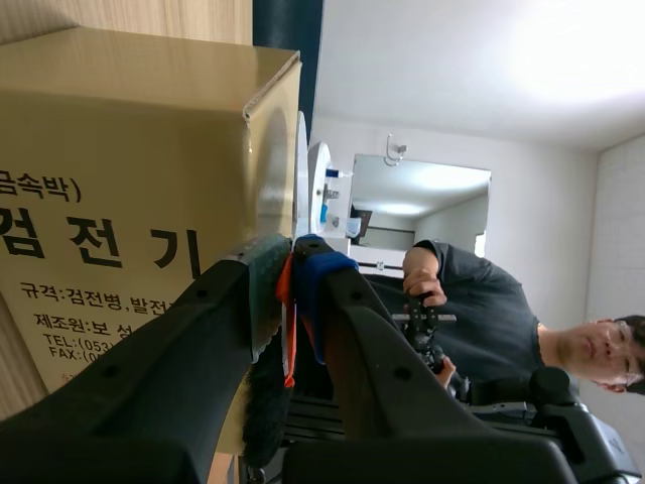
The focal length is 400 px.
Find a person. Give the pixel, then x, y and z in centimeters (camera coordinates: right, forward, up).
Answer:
(474, 304), at (37.8, 102.5, -16.7)

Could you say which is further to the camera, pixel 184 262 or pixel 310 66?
pixel 310 66

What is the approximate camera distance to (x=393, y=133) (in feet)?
8.406

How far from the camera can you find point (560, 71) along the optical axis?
170.0 cm

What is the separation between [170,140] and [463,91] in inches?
84.89

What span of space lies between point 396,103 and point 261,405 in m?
2.289

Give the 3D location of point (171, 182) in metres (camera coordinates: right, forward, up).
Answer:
(-0.046, 0.116, 0.017)

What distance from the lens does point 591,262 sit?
7.866 ft

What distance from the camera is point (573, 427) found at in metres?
0.769

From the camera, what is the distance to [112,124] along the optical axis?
108 mm

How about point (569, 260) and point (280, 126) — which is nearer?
point (280, 126)

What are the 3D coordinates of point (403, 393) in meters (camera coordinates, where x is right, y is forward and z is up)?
(0.012, 0.061, -0.024)

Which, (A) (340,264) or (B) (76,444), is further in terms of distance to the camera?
(A) (340,264)

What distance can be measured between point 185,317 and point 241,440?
0.132 metres

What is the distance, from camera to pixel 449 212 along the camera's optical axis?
3.018 metres

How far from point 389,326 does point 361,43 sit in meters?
1.878

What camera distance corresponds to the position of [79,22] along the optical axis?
17.9cm

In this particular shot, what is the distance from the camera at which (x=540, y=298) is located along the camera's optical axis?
2.422m
